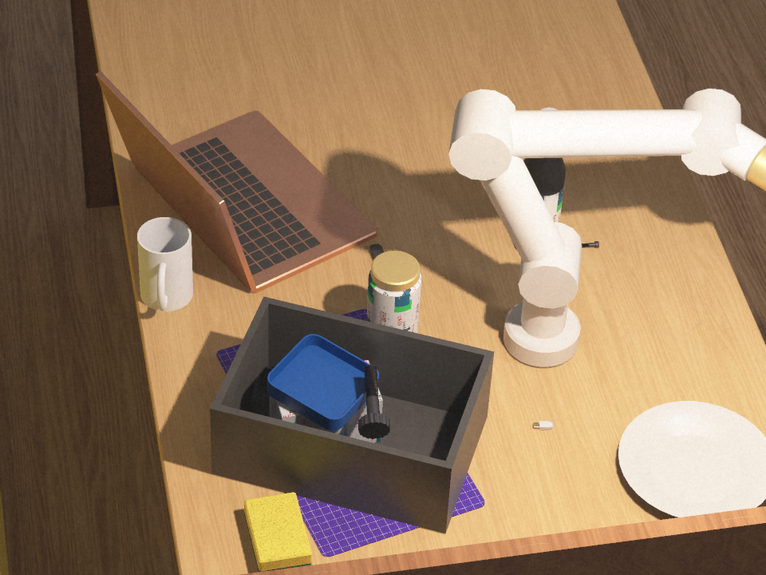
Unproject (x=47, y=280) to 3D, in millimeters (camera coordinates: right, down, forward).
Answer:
(-619, -13, 4059)

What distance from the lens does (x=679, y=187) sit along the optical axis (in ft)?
10.263

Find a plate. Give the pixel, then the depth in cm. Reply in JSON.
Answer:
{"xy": [694, 459], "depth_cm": 276.0}

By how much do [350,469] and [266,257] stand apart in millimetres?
446

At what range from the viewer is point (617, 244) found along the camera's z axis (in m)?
3.039

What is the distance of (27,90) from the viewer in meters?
4.441

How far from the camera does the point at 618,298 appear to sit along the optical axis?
2964mm

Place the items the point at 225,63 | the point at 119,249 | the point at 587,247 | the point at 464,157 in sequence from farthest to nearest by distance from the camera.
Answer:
the point at 119,249 > the point at 225,63 > the point at 587,247 > the point at 464,157

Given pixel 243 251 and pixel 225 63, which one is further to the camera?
pixel 225 63

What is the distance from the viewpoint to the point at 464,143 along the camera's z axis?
2.624 metres

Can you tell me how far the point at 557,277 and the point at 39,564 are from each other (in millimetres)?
1233

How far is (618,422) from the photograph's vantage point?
9.204 feet

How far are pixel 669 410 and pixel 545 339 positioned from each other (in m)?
0.186

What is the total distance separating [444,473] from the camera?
2.589 meters

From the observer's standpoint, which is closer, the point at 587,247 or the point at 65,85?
the point at 587,247

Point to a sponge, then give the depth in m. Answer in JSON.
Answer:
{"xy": [277, 532], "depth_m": 2.624}

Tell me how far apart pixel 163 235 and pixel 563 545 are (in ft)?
3.190

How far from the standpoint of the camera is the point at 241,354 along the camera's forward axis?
269.7 centimetres

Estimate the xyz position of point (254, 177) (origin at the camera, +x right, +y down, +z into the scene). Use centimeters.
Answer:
(-18.1, -15.4, 308.9)
